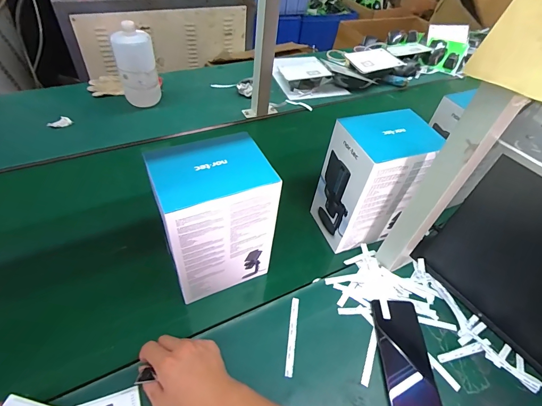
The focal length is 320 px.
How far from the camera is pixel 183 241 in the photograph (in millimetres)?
401

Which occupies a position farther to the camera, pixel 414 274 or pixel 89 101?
pixel 89 101

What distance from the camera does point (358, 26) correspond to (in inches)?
84.71

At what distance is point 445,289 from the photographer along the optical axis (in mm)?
578

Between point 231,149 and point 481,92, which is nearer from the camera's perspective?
point 481,92

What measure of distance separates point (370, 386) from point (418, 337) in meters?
0.116

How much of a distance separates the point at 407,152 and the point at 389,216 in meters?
0.148

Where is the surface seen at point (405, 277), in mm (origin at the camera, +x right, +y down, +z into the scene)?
(250, 139, 589)

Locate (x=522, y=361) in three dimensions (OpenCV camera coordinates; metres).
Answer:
(0.401, 0.253, 0.506)

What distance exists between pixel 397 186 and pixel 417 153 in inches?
2.50

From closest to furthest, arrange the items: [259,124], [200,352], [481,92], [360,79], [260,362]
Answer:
[481,92], [200,352], [260,362], [259,124], [360,79]

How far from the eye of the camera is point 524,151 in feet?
1.273

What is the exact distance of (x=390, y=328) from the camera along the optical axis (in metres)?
0.516

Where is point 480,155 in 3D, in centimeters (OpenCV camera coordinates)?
(26.2, -5.9, 39.6)

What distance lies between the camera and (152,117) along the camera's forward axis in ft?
3.101

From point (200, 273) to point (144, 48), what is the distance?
0.651 metres

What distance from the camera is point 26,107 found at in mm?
841

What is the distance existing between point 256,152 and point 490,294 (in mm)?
499

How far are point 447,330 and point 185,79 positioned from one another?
3.206ft

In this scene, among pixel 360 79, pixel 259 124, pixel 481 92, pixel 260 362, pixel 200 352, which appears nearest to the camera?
pixel 481 92

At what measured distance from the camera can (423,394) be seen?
456mm

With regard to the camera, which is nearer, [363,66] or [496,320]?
[496,320]

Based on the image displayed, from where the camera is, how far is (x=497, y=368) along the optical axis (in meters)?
0.492
